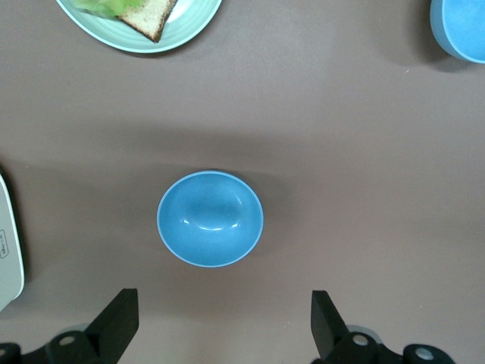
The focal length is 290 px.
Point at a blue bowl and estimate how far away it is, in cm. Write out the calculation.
Position in the image: (209, 216)
Endpoints: (175, 183), (245, 254)
Apparent span = √((245 − 175)² + (254 − 183)²) = 100 px
Physical span ≈ 13.1 cm
Distance = focal length × physical span ÷ apparent span = 290 × 13.1 ÷ 100 = 38.0 cm
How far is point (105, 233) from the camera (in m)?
0.428
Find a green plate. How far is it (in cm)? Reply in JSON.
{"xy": [191, 15], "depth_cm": 33.4}
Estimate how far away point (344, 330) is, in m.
0.115
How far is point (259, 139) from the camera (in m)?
0.396
